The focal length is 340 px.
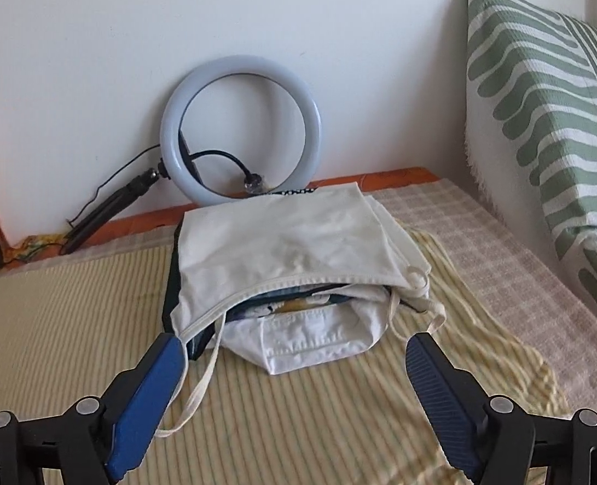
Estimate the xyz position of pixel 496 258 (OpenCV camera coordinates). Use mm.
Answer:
(276, 22, 413)

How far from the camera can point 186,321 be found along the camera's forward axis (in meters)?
0.294

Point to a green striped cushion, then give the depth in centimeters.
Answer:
[564,112], 39.9 centimeters

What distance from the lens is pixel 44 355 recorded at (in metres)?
0.314

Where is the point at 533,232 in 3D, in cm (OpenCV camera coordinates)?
(39.8, -1.7, 47.0)

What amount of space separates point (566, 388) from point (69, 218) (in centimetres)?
78.8

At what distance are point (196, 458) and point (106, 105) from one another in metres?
0.506

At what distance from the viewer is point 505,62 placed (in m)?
0.437

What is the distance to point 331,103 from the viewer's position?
21.56 inches

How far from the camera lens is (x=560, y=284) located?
0.355m

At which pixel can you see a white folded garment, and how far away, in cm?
(307,337), 30.8 cm

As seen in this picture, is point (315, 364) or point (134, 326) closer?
point (315, 364)

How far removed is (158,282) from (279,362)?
20.7 centimetres

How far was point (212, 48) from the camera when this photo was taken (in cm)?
44.5

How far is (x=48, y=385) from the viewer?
0.917ft

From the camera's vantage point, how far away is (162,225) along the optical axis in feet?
1.738

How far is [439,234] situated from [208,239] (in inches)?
12.63

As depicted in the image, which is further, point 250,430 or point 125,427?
point 250,430

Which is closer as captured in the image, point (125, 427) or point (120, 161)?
point (125, 427)
